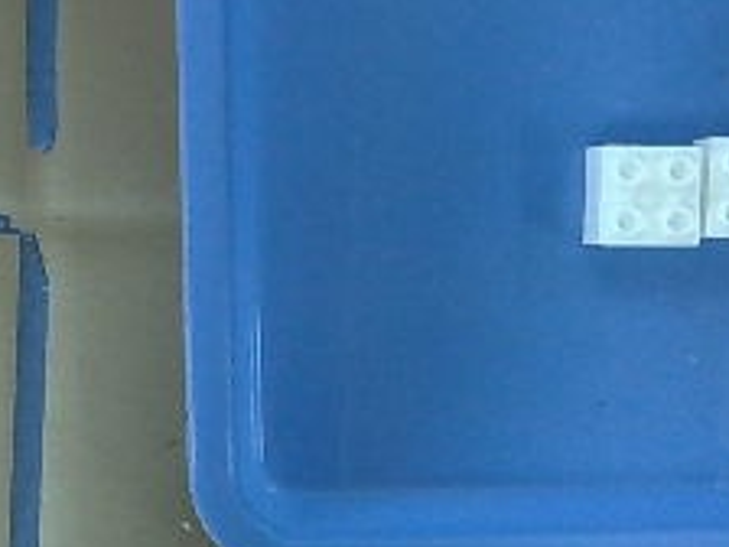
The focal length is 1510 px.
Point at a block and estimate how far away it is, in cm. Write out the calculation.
Pixel: (642, 183)
Endpoints: (587, 196), (701, 196)
Apparent size = 701 - 587 = 114 px
Actual size ≈ 3.6 cm
Depth = focal length * actual size / apparent size = 1510 * 3.6 / 114 = 47.7 cm
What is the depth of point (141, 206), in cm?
50.1
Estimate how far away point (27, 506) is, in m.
0.509
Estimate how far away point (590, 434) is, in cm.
50.4
